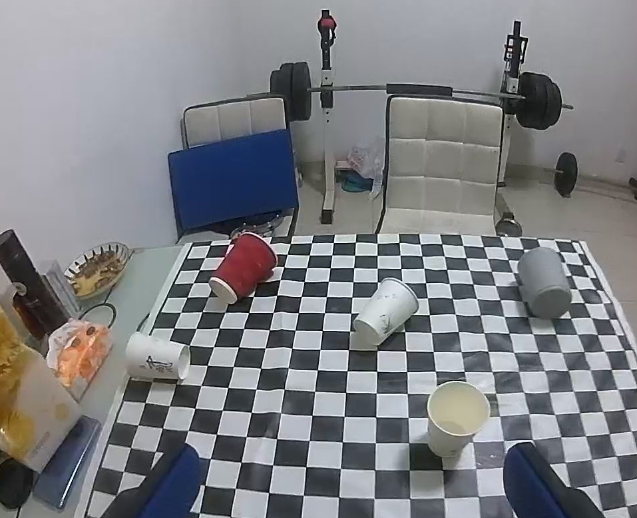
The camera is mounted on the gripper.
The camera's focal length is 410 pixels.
Tell me the distance from the viewpoint to the bowl @ (98, 268). Answer: The camera is 84.1 centimeters from the bowl @ (98, 268).
Tell me if the red cup @ (242, 266) is nearer to the camera than 100 centimeters. Return a boolean. Answer: True
Depth estimate for the grey cup @ (544, 283), please. Answer: Roughly 60.3 centimeters.
Less than 40 centimeters from the camera: is that where the surface at (6, 309) is? Return a boolean. Answer: False
The dark bottle @ (28, 284) or the surface at (400, 495): which one is farther away from the camera? Answer: Looks like the dark bottle @ (28, 284).
Verify: the white cup @ (385, 313) has smaller depth from the camera than the surface at (220, 112). Return a boolean. Answer: True
The surface at (431, 44) — depth? Answer: It's about 209.3 centimeters away.
